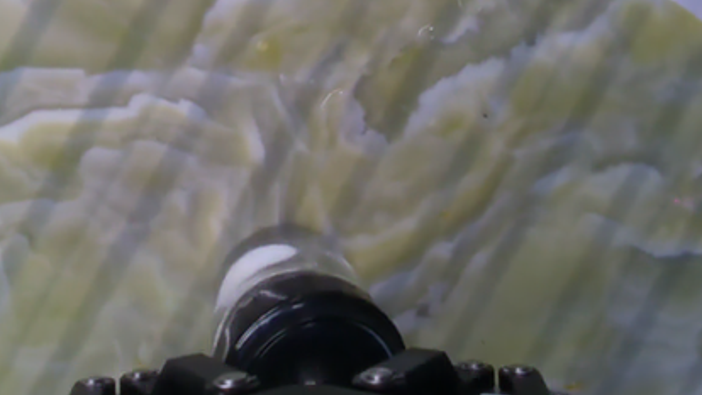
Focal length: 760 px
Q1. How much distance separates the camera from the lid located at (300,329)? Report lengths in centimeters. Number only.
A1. 21.3

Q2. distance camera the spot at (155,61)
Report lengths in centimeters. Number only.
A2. 33.8

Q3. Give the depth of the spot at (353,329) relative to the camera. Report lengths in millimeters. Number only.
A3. 214

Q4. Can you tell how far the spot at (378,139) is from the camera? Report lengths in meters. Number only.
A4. 0.359

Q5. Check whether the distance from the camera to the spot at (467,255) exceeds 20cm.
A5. yep

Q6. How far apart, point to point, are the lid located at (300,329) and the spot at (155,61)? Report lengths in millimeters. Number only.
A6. 174

